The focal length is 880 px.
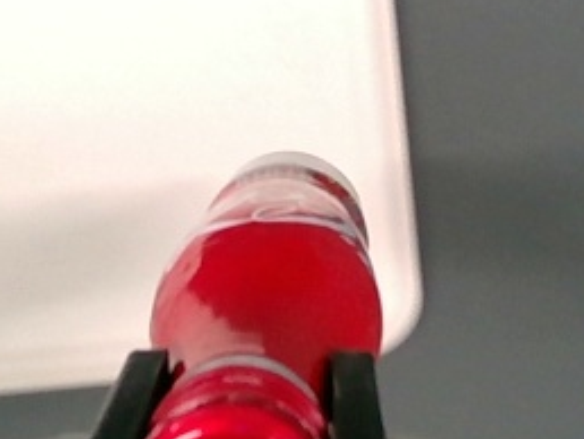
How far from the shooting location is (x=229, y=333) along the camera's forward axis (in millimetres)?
160

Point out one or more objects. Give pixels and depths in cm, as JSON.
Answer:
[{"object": "coke bottle", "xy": [263, 290], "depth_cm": 17.4}]

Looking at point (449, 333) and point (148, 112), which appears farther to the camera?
point (449, 333)

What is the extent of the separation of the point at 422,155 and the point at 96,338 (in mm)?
199

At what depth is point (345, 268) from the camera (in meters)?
0.188

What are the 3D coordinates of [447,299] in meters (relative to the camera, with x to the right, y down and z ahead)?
(0.082, 0.042, 0.474)

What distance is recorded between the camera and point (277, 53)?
43.1 centimetres

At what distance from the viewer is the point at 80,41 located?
1.405 ft

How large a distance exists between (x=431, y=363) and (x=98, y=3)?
25.8cm

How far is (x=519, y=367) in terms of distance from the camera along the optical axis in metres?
0.486

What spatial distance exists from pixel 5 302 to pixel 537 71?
0.302 meters

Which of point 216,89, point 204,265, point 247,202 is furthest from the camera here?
point 216,89

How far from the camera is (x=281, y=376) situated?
13.7 cm

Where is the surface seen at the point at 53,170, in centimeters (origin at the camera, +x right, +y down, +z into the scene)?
(-12.3, -2.6, 44.9)

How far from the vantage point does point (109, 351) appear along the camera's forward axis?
48.1cm

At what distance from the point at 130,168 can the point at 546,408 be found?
261 mm

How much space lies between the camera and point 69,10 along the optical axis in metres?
0.423
